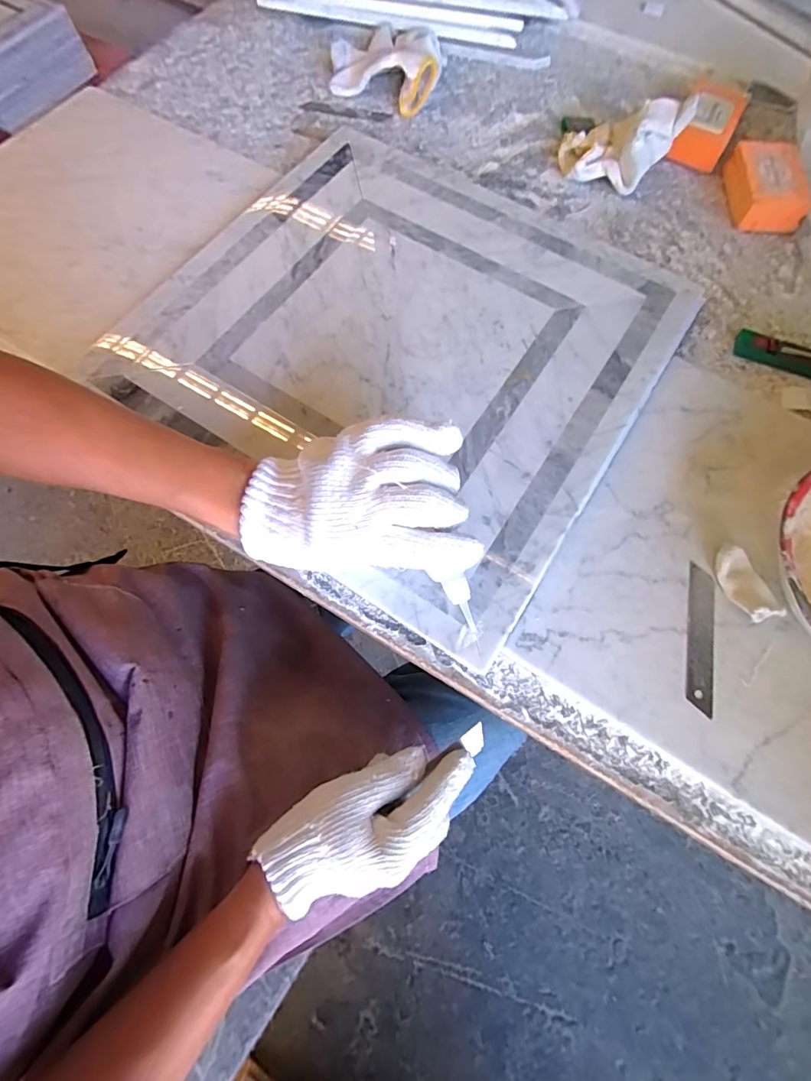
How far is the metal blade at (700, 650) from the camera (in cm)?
32.7
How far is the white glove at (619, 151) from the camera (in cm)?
47.1
